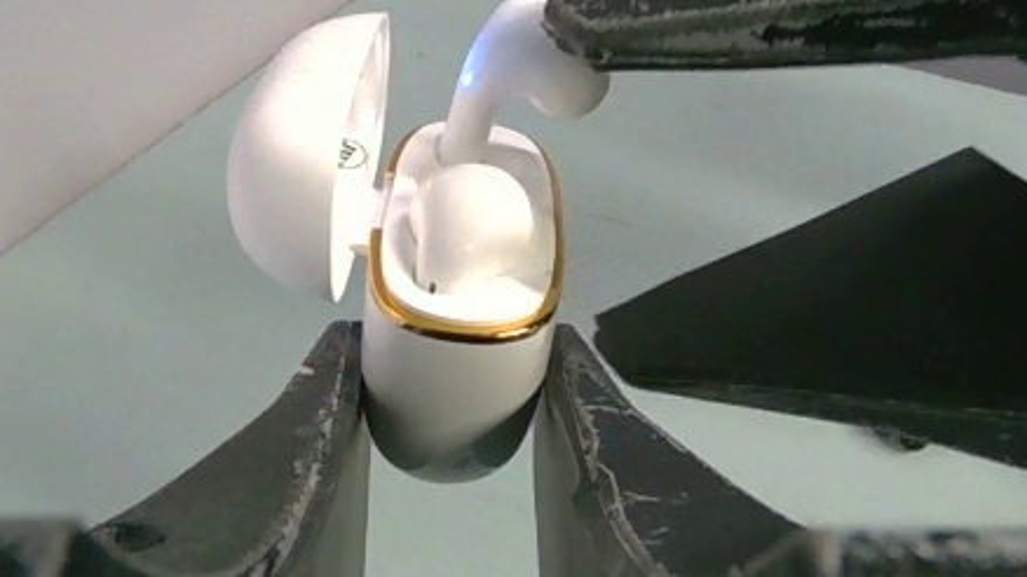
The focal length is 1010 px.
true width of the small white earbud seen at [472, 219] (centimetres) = 1.4
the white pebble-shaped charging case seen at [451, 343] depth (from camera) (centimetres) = 10.9
